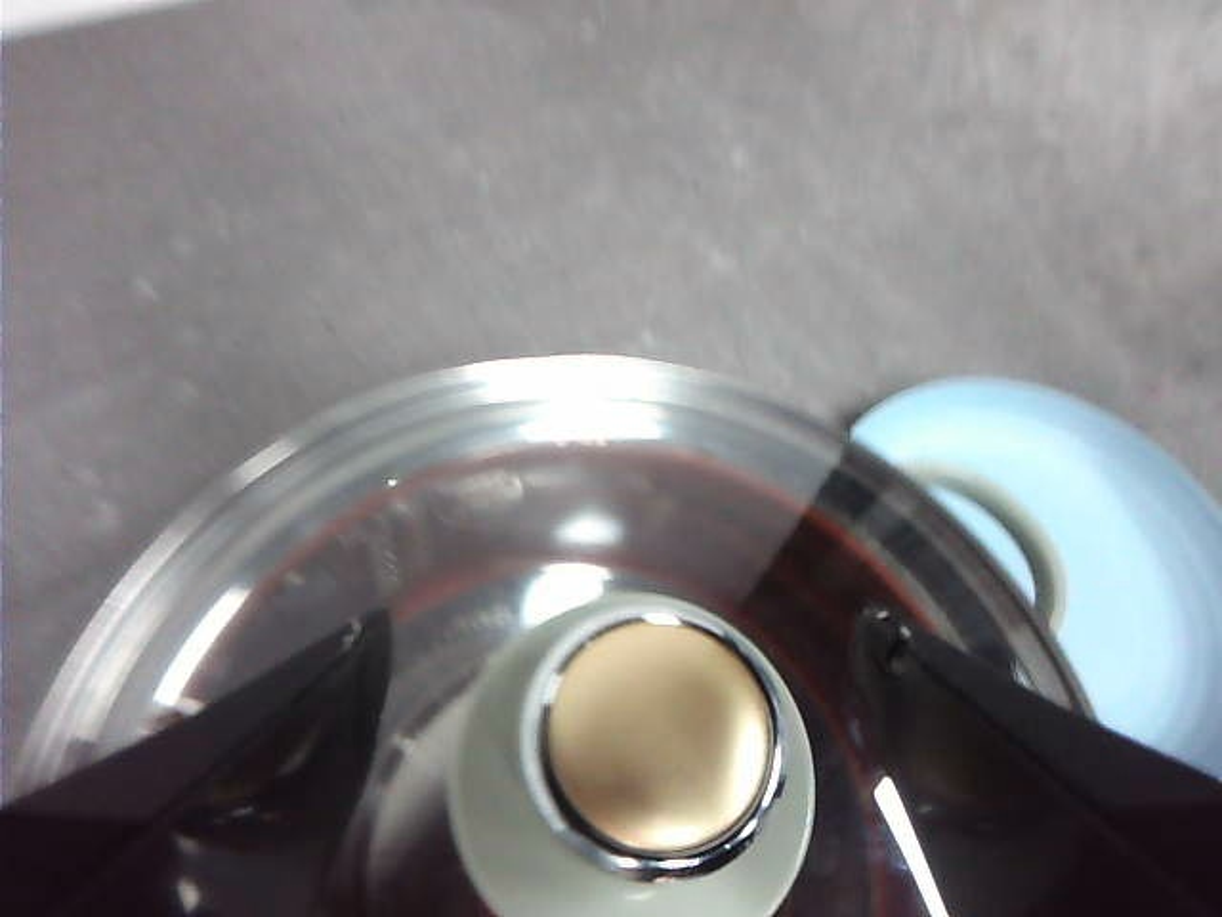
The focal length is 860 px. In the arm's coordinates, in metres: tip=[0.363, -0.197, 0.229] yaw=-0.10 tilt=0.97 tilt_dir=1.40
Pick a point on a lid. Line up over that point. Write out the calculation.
Lid: at (489, 501)
Spot straight below the gripper: (610, 692)
Error right in the image ≈ -0.032 m
Error up in the image ≈ 0.094 m
Image right, in the arm's axes = (cos(yaw), sin(yaw)) = (cos(-0.10), sin(-0.10)) = (0.995, -0.100)
Image up, in the arm's axes = (-sin(yaw), cos(yaw)) = (0.100, 0.995)
Move = error right × image right + error up × image up = -0.032 × (0.995, -0.100) + 0.094 × (0.100, 0.995) = (-0.022, 0.097) m
Target = tip + move = (0.363, -0.197) + (-0.022, 0.097) = (0.341, -0.100) m
Length of the move = √((-0.022)² + 0.097²) = 0.099 m
Lined up already (within 0.02 m)? 0.099 ≥ 0.02, so no
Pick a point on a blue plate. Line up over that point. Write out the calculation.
Blue plate: at (1117, 530)
Spot straight below the gripper: (610, 692)
Error right in the image ≈ 0.262 m
Error up in the image ≈ 0.159 m
Image right, in the arm's axes = (cos(yaw), sin(yaw)) = (cos(-0.10), sin(-0.10)) = (0.995, -0.100)
Image up, in the arm's axes = (-sin(yaw), cos(yaw)) = (0.100, 0.995)
Move = error right × image right + error up × image up = 0.262 × (0.995, -0.100) + 0.159 × (0.100, 0.995) = (0.277, 0.132) m
Target = tip + move = (0.363, -0.197) + (0.277, 0.132) = (0.640, -0.065) m
Length of the move = √(0.277² + 0.132²) = 0.307 m
Lined up already (within 0.02 m)? 0.307 ≥ 0.02, so no
